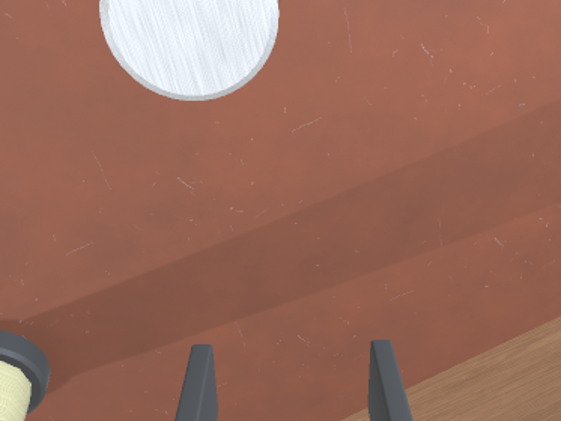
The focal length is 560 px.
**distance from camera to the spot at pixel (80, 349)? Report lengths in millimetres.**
Maybe 467 millimetres.

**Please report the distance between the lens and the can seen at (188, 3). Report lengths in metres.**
I'd estimate 0.229 metres.

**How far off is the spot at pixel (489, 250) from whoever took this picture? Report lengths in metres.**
It's about 0.475 metres away.

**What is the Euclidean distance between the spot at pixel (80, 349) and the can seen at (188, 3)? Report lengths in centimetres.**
Best guess: 33.4 centimetres.

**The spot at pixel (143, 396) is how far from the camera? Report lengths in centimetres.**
The spot at pixel (143, 396) sits about 50.7 centimetres away.

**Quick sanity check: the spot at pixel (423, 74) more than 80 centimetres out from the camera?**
no

